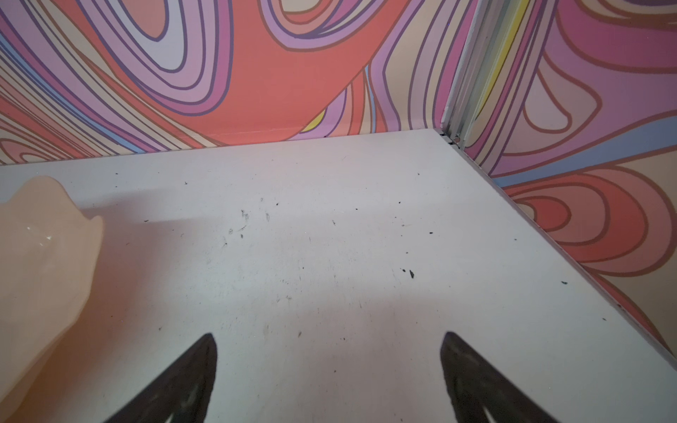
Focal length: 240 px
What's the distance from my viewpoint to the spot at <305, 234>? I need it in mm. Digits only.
246
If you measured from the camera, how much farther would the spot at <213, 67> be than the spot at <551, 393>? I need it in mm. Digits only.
195
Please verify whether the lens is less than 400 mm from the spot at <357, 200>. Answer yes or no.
Yes.
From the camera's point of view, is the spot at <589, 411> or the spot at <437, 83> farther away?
spot at <437, 83>
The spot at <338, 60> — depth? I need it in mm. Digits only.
358
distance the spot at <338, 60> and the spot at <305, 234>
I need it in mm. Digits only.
264
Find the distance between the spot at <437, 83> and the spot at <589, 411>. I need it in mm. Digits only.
402
